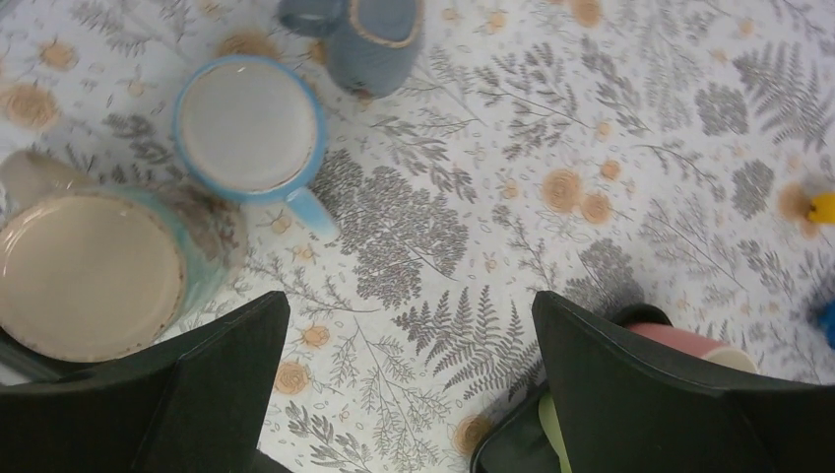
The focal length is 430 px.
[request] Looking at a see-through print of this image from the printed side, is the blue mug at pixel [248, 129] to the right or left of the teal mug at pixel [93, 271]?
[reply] right
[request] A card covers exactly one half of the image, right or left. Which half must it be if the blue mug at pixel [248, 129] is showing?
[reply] right
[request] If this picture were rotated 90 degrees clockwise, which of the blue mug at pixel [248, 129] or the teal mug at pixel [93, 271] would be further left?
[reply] the teal mug
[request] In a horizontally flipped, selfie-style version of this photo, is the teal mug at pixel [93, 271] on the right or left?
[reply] right
